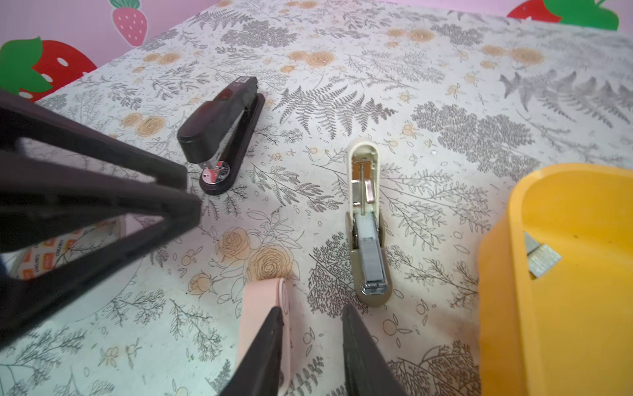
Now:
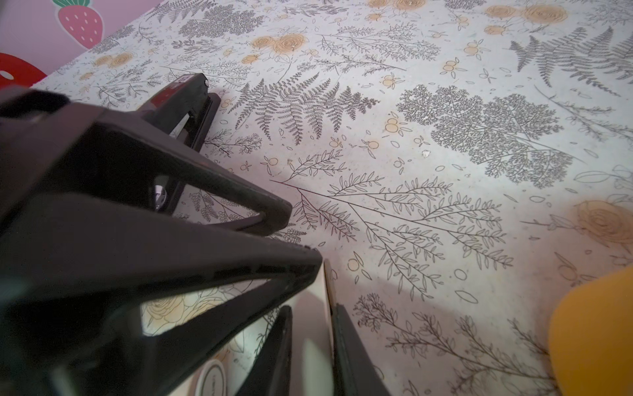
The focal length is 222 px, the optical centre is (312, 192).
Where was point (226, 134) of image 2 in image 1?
[272, 127]
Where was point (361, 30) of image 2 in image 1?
[382, 54]
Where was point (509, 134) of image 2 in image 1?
[495, 143]
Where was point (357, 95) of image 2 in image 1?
[379, 105]
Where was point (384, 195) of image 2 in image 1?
[402, 180]
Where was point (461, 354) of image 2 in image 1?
[457, 284]
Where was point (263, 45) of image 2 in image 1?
[298, 58]
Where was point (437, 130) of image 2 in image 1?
[442, 136]
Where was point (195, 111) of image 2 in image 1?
[249, 106]
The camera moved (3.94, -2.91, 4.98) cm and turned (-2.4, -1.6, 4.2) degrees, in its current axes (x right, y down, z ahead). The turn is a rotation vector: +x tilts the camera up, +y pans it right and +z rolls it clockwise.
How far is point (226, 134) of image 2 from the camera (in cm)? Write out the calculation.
In image 1: (272, 127)
Lens distortion: small
Corrected for the turn = (272, 127) rotated by (2.4, 1.6, -4.2) degrees = (273, 120)
Shift in x = 273 - 226 = 47 px
Pixels from centre = 273 - 312 = -39 px
Depth = (focal length · move right - pixels from centre · move ahead) / shift = (222 · 3.94 - (-39) · 4.98) / 47 = (874.68 - (-194.22)) / 47 = 1068.9 / 47 = 22.7 cm
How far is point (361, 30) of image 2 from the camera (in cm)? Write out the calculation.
In image 1: (382, 54)
Lens distortion: small, but non-square pixels can throw off triangulation
Depth ≈ 28.4 cm
